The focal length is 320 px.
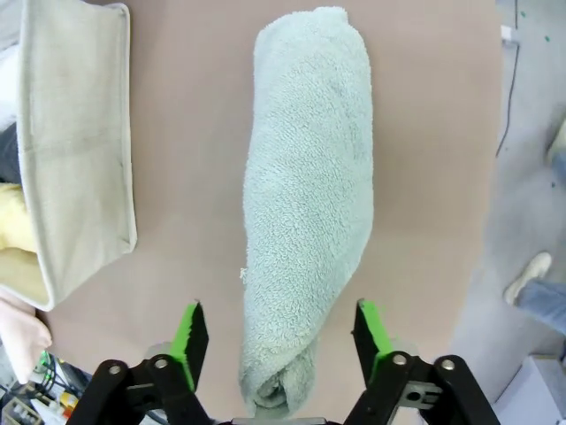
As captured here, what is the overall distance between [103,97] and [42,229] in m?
0.129

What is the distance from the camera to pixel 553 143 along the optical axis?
93.6 centimetres

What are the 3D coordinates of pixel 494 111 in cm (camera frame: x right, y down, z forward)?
(18.7, -9.7, 23.0)

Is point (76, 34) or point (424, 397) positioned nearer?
point (424, 397)

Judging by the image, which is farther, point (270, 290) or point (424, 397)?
point (270, 290)

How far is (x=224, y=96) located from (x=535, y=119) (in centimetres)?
127.9

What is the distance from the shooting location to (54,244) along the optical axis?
21.4cm

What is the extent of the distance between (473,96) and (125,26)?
0.332 m

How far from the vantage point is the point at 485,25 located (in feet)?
0.673

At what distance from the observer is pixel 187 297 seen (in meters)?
0.354

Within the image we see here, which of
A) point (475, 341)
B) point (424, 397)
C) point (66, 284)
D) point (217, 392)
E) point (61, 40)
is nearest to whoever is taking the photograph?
point (424, 397)

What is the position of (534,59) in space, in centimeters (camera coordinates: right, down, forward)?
(99.2, -63.6, 86.4)

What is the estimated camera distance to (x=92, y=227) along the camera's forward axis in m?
0.260

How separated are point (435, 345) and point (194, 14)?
1.394 ft

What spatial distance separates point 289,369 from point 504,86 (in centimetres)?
130.8

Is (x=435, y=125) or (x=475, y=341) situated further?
(x=475, y=341)

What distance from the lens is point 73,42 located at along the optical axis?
0.191 m

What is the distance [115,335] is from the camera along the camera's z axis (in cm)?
41.0

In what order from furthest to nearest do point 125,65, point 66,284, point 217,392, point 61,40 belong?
1. point 217,392
2. point 125,65
3. point 66,284
4. point 61,40

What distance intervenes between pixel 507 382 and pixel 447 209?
181.6 centimetres

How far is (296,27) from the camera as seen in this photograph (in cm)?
20.5

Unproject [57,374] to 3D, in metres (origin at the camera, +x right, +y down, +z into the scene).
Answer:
(-0.675, 0.456, 0.708)

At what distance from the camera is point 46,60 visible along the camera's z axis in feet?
0.557
